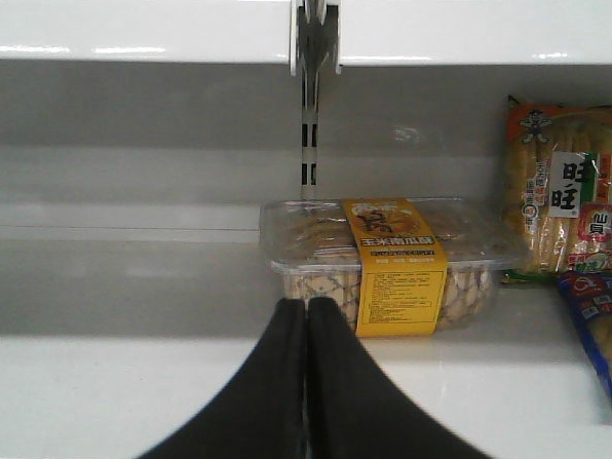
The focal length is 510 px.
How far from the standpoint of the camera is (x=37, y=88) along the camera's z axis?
592 millimetres

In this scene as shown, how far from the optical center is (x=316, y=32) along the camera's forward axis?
221mm

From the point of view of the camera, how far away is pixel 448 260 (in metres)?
0.427

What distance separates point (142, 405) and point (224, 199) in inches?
11.69

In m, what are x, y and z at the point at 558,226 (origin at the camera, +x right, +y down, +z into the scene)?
(0.270, -0.004, 0.547)

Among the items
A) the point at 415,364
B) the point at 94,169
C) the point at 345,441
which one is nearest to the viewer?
the point at 345,441

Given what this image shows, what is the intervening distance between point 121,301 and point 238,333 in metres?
0.142

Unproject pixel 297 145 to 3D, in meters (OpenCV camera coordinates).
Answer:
(-0.011, -0.102, 0.608)

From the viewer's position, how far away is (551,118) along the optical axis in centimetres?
54.4

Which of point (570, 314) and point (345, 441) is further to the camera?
point (570, 314)

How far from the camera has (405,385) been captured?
420 millimetres

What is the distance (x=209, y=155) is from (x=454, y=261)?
330 millimetres

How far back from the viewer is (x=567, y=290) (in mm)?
519

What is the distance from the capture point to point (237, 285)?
567 millimetres

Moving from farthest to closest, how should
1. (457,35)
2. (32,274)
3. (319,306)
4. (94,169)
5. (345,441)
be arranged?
(94,169) → (32,274) → (457,35) → (319,306) → (345,441)

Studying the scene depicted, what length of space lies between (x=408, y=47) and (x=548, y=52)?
0.056 m

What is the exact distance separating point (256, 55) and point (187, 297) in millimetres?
371

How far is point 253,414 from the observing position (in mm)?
72

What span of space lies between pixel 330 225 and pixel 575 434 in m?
0.259

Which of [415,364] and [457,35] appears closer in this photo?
[457,35]

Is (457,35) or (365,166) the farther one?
(365,166)

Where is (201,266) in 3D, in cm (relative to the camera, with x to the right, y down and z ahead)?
(-12.4, 4.4, 60.5)

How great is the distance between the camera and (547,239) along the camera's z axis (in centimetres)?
55.0
